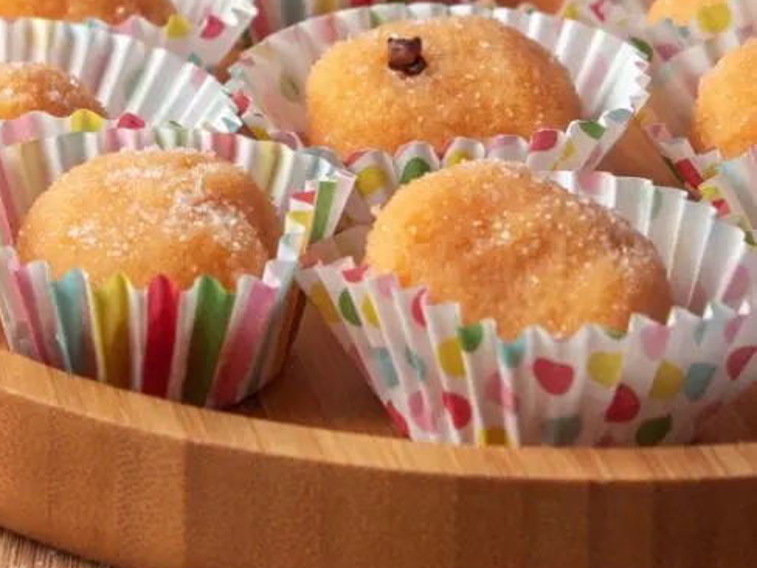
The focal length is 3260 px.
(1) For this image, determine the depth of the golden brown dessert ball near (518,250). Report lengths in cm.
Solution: 35.0 cm.
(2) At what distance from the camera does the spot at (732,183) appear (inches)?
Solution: 15.0 in.
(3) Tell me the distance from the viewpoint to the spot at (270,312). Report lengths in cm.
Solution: 35.2 cm.
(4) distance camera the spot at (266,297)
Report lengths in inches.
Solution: 13.8 in.
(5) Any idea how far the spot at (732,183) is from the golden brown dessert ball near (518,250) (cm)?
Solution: 4.2 cm.
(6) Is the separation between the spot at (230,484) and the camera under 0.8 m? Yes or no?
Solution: Yes.
